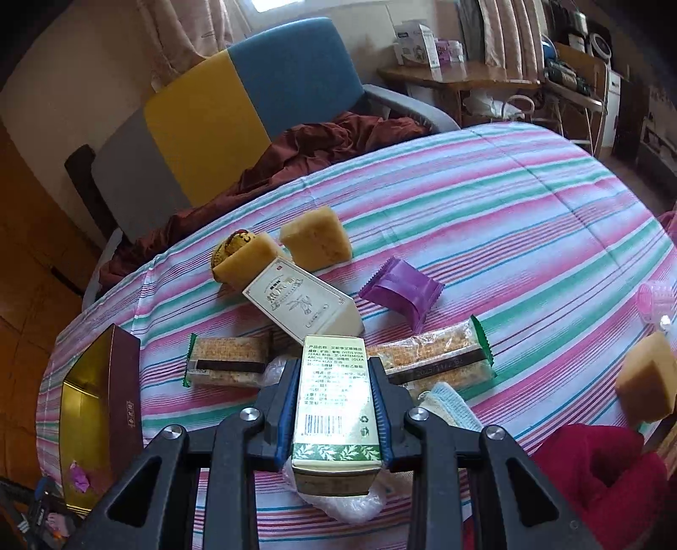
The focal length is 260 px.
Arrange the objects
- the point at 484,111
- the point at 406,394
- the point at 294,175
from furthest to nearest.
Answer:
the point at 484,111, the point at 294,175, the point at 406,394

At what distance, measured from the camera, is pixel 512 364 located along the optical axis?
0.17 m

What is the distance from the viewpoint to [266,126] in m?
0.73

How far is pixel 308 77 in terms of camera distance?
638 mm

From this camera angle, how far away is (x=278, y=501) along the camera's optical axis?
0.528 feet

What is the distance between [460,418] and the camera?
13.3 centimetres

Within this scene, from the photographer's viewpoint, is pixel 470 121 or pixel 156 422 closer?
pixel 156 422

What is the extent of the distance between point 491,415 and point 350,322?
0.448ft

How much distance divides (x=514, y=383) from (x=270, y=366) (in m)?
0.20

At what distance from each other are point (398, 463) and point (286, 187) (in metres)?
0.43

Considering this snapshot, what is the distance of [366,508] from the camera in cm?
12.3

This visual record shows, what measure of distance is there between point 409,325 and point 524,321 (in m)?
0.11

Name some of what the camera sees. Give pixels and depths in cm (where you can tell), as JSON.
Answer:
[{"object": "green-and-cream box", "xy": [334, 405], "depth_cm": 8.4}, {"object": "tray", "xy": [80, 405]}, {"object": "purple packet", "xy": [401, 290], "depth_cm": 20.5}, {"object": "red cloth", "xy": [593, 474]}]

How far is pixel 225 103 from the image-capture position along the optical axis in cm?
64.4

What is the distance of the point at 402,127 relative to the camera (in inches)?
18.98

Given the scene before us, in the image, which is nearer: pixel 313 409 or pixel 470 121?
pixel 313 409

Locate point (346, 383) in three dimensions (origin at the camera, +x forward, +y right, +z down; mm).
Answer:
(93, 5, 33)

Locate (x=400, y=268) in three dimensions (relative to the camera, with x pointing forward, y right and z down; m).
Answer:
(0.219, 0.058, -0.023)
